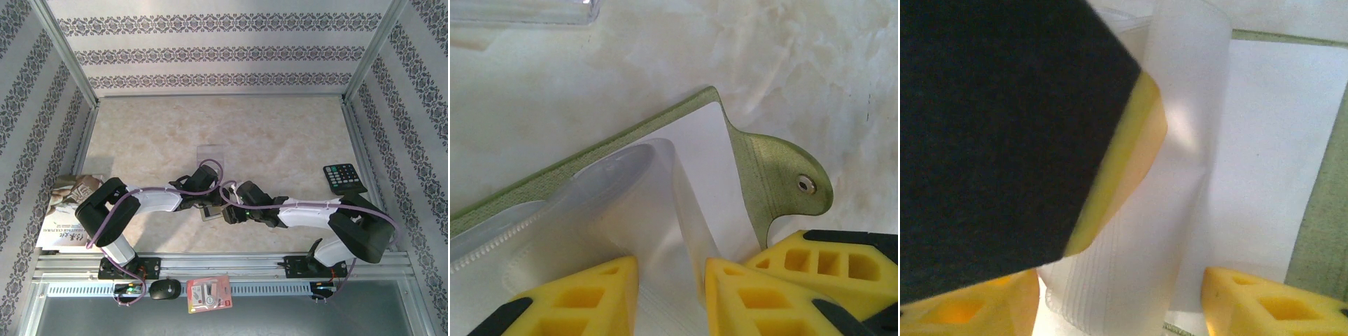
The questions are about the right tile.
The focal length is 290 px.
In this image, the depth of the spot at pixel (1213,211) is roughly 9.8cm.
The estimated distance from the spot at pixel (1121,130) to the spot at pixel (918,169) is 2.7cm.
In the real scene, the spot at pixel (1213,211) and the spot at pixel (1202,44) are separated by 6.2cm, point to point.
Weighing the spot at pixel (1253,21) against the spot at pixel (1121,130) for camera distance, the nearer is the spot at pixel (1121,130).
